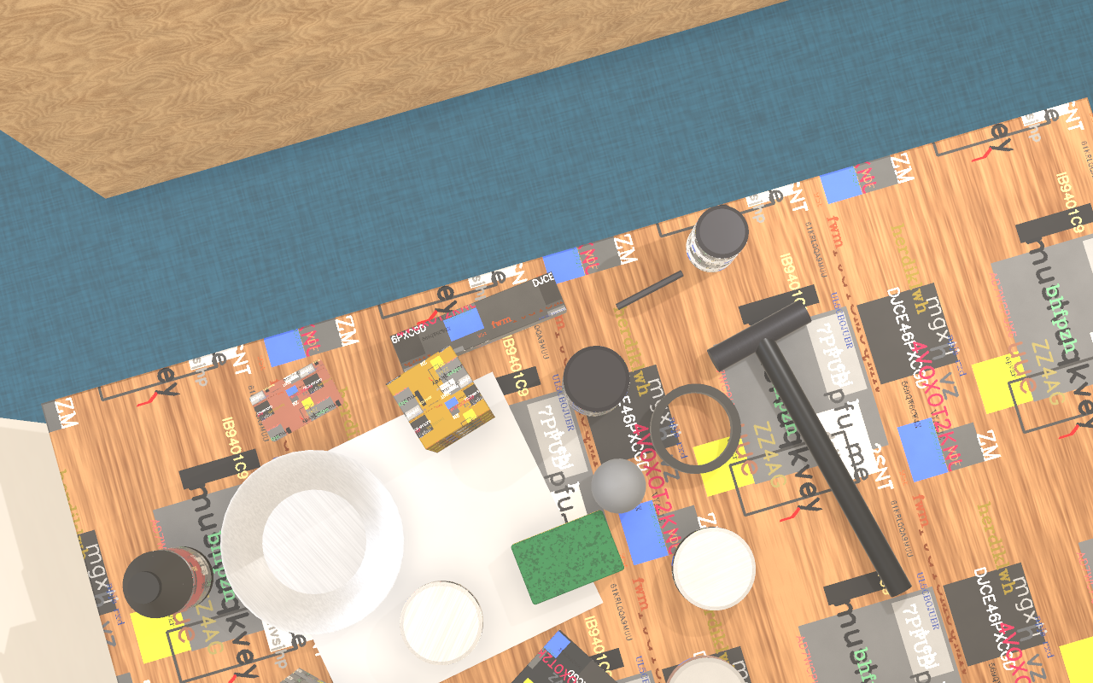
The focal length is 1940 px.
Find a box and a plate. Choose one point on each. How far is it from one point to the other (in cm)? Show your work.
Box: pixel (482, 321), depth ≈ 200.1 cm
Plate: pixel (312, 542), depth ≈ 201.6 cm
Difference in the image plane ≈ 29.0 cm
Depth difference = 201.6 - 200.1 = 1.5 cm
Distance = √(difference in the image plane² + depth difference²) = √(29.0² + 1.5²) = 29.0 cm
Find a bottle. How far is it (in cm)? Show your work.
Position in the image: (167, 581)
Edge pixels: (159, 549), (176, 612)
Span in pixels = √((176 - 159)² + (612 - 549)²) = 65 px
Actual span ≈ 6.3 cm
Distance from the camera = focal length · actual span / span in pixels = 1940 · 6.3 / 65 = 188.0 cm
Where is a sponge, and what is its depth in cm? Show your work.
Position in the image: (567, 557)
Edge pixels: (522, 575), (612, 539)
Span in pixels = √((612 - 522)² + (575 - 539)²) = 97 px
Actual span ≈ 10.0 cm
Distance from the camera = focal length · actual span / span in pixels = 1940 · 10.0 / 97 = 200.0 cm
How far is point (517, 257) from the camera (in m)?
2.805
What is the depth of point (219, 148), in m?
2.706
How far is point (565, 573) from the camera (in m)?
1.991
